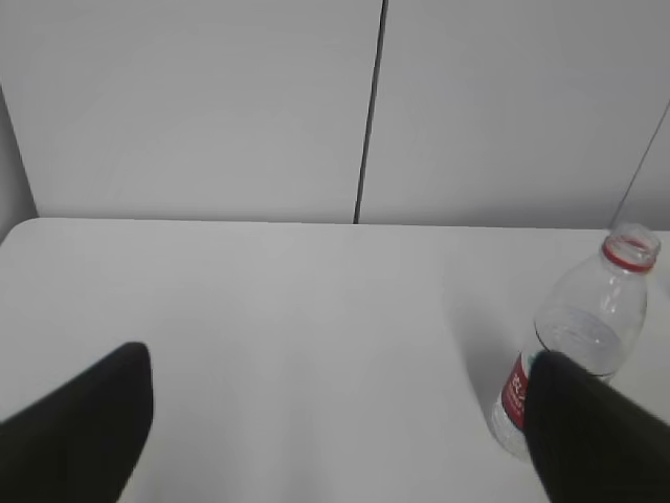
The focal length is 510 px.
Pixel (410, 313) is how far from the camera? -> 54.5 cm
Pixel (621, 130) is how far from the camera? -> 66.7 cm
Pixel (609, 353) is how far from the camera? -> 33.8 cm
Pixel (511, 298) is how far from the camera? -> 57.8 cm
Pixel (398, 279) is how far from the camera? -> 58.7 cm
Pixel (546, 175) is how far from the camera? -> 70.1 cm
